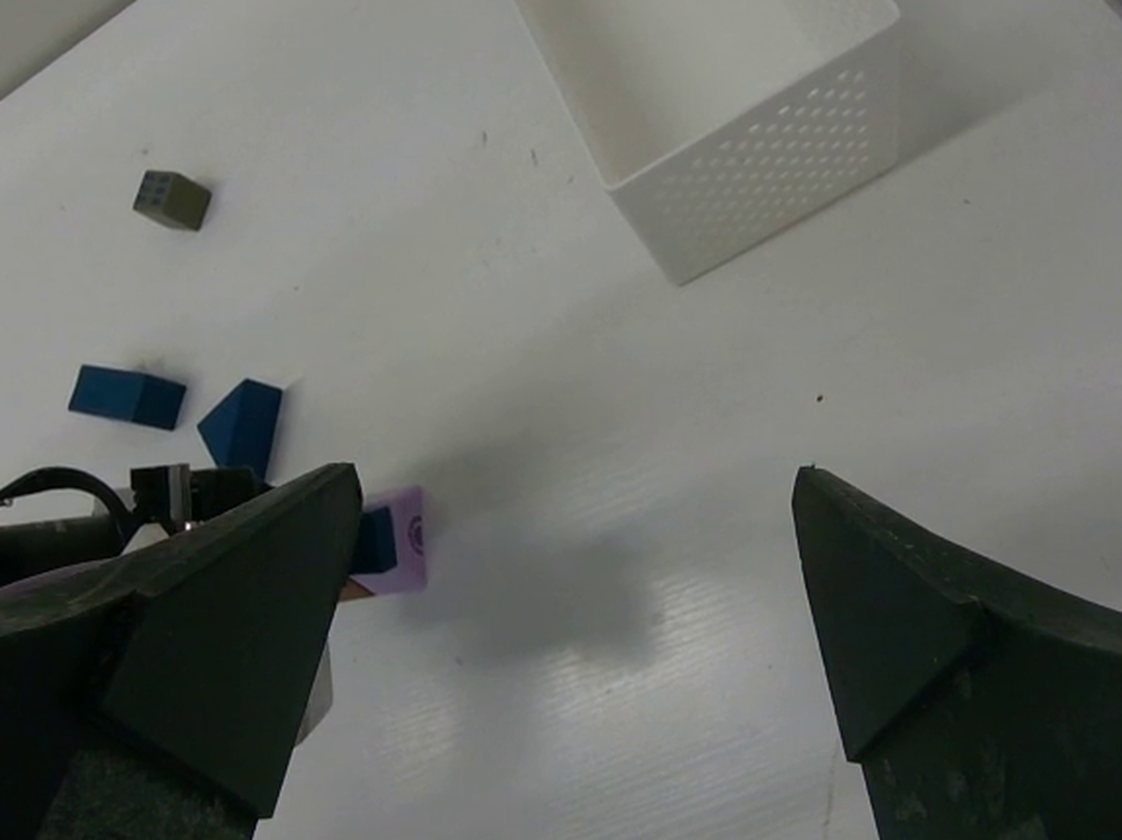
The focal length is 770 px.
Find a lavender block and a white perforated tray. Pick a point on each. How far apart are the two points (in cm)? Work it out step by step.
Lavender block: at (399, 538), depth ≈ 36.9 cm
White perforated tray: at (780, 168), depth ≈ 31.1 cm
Offset across the image ≈ 23.4 cm
Depth offset = 36.9 - 31.1 = 5.8 cm
Distance = √(offset across the image² + depth offset²) = √(23.4² + 5.8²) = 24.1 cm
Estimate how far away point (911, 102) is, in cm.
35.6
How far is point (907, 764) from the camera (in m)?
0.093
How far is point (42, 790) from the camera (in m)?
0.068
